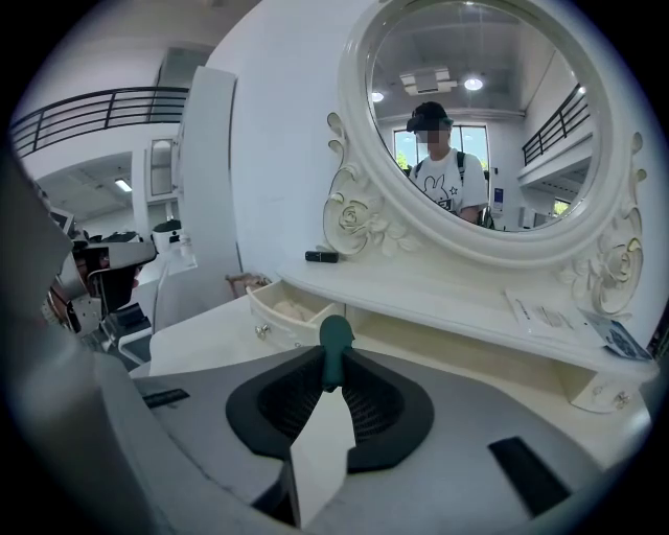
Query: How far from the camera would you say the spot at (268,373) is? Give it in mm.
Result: 65
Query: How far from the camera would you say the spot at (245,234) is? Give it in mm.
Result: 734
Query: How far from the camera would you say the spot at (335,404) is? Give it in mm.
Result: 145
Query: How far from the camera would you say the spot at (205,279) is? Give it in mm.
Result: 706
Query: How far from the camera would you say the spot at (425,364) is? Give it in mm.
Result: 184
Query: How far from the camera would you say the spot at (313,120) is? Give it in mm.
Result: 331
